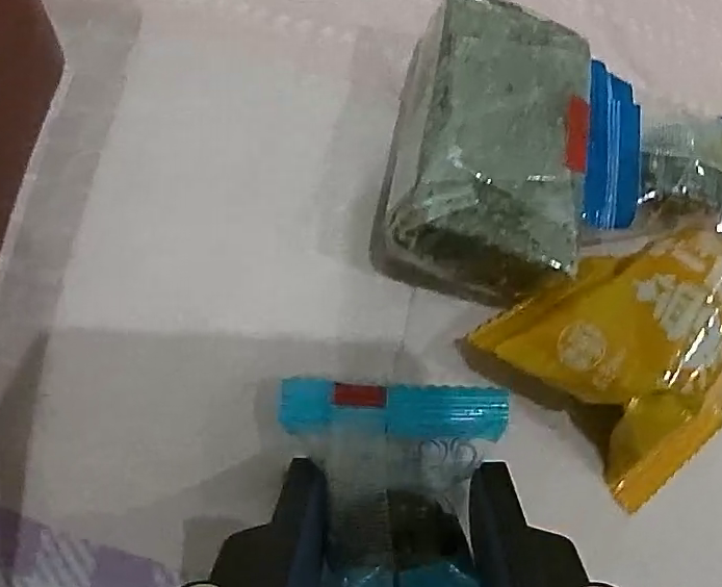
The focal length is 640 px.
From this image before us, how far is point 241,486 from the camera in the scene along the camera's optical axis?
126 mm

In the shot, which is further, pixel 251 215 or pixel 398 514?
pixel 251 215

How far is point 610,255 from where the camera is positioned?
0.448 ft

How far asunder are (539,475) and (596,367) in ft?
0.105

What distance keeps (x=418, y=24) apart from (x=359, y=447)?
107 mm

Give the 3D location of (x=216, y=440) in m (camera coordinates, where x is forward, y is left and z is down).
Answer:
(0.127, 0.030, 0.030)

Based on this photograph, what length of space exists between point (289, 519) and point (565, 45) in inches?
4.45

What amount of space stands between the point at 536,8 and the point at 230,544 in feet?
0.504

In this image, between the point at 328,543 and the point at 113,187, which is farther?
the point at 113,187

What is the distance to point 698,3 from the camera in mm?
175

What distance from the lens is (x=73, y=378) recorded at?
0.126m

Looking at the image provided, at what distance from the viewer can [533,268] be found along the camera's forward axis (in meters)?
0.123

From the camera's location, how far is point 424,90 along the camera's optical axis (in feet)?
0.431

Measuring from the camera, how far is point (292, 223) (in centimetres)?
13.9

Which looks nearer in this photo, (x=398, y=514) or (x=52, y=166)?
(x=398, y=514)

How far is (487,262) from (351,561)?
0.206ft

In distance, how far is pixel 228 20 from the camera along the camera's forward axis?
0.486 feet

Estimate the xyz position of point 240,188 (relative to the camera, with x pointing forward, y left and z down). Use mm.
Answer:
(140, 27, -23)

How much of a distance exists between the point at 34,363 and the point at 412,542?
86 millimetres

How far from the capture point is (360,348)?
0.445 feet

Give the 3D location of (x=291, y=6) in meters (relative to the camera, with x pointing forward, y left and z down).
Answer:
(0.152, 0.018, -0.073)
